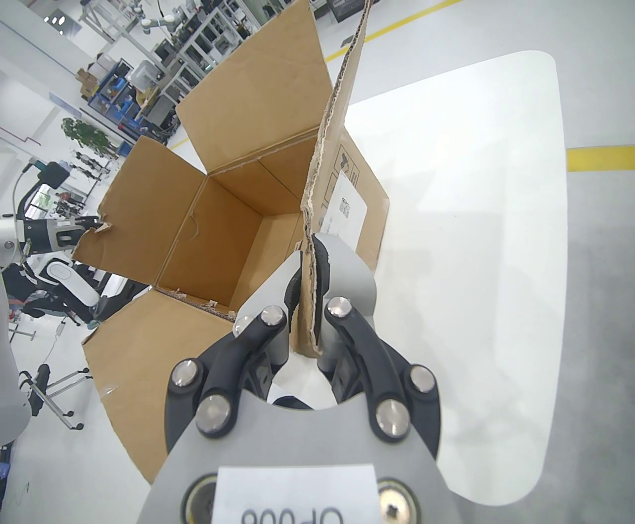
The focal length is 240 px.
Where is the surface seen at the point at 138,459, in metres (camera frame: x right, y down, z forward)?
(-0.111, 0.136, 0.147)

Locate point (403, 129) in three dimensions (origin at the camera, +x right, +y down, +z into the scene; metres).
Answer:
(0.168, -0.218, 0.404)

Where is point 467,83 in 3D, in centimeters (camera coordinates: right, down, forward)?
(26.4, -28.2, 36.3)

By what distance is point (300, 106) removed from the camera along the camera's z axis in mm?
269

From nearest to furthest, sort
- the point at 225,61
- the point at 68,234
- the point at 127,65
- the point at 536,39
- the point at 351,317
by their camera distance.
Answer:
1. the point at 351,317
2. the point at 225,61
3. the point at 68,234
4. the point at 536,39
5. the point at 127,65

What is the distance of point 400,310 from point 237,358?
0.856 feet

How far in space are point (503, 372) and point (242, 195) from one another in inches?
17.71

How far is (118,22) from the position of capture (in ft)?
12.183

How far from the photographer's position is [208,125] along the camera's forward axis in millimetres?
362

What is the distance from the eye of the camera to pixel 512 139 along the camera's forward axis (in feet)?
0.944

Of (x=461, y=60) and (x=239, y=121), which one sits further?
(x=461, y=60)

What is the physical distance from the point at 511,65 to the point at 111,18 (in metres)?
6.183

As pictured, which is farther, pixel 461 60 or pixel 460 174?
pixel 461 60

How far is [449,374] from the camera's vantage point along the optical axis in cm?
23.4

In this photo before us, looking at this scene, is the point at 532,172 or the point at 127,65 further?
the point at 127,65

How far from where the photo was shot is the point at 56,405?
2.246m

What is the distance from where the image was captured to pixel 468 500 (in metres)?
0.182

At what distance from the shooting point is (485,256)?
0.257m

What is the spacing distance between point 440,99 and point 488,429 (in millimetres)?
462

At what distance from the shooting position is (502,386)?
204 millimetres

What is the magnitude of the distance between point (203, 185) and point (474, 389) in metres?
0.466

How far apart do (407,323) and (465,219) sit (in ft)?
0.488

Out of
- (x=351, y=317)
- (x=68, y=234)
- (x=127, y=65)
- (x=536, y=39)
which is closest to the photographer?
(x=351, y=317)
